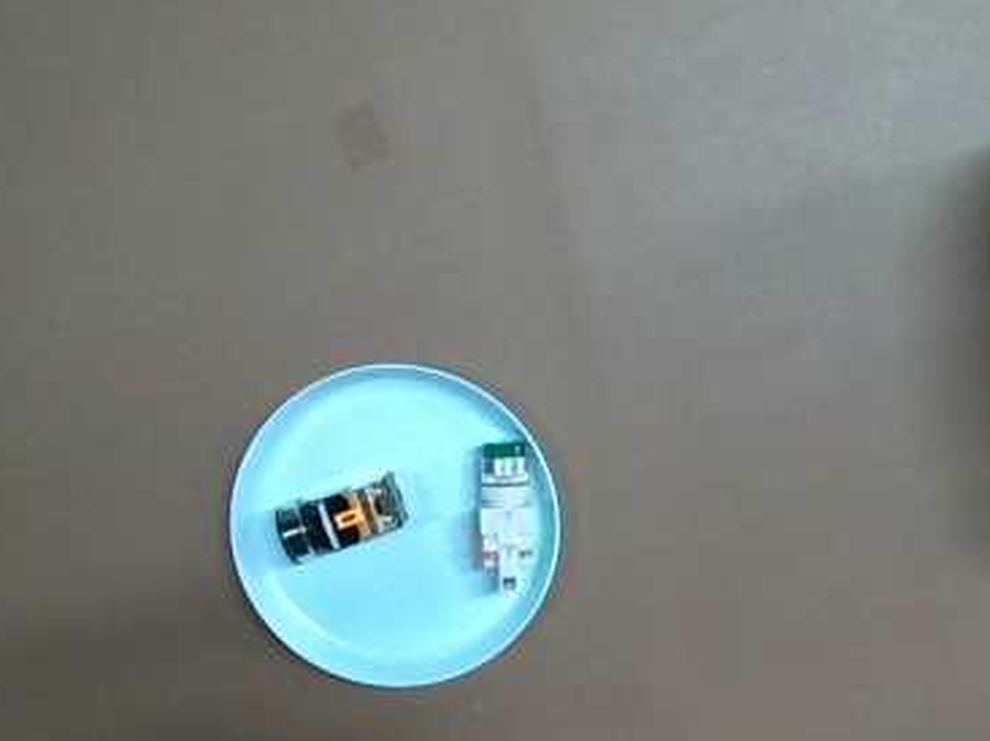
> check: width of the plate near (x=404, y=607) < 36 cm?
Yes
